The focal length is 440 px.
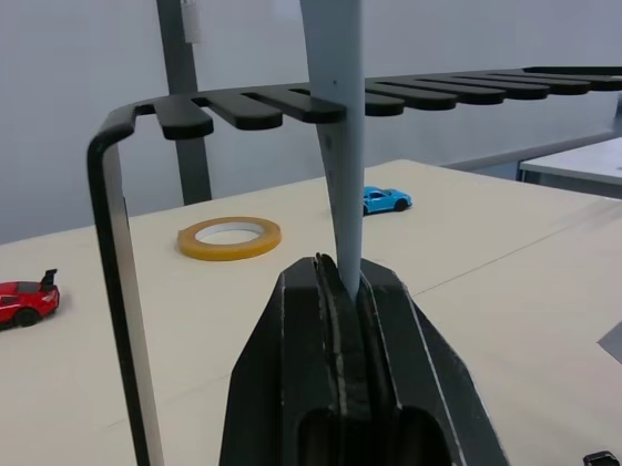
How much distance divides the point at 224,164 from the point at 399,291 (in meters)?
0.770

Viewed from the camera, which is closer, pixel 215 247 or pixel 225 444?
pixel 225 444

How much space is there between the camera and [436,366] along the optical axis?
6.2 centimetres

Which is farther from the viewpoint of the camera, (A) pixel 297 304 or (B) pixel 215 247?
(B) pixel 215 247

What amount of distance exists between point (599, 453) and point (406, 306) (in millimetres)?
189

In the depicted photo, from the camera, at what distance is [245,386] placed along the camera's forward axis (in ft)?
0.205

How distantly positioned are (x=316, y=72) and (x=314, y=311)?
0.040 m

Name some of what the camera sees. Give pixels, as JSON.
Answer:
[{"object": "strap", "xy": [346, 166]}]

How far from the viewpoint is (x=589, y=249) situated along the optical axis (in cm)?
43.9

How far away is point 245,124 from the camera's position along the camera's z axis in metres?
0.064

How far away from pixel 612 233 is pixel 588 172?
0.467 m

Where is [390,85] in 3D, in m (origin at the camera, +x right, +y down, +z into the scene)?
(0.016, -0.030, 0.089)

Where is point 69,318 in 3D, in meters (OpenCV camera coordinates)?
(-0.202, 0.071, 0.354)

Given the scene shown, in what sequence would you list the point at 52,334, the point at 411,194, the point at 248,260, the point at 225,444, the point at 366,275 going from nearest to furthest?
the point at 225,444
the point at 366,275
the point at 52,334
the point at 248,260
the point at 411,194

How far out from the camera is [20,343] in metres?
0.319

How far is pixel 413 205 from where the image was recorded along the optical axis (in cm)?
60.9

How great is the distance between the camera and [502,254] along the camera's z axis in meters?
0.438

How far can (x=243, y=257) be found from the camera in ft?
1.497
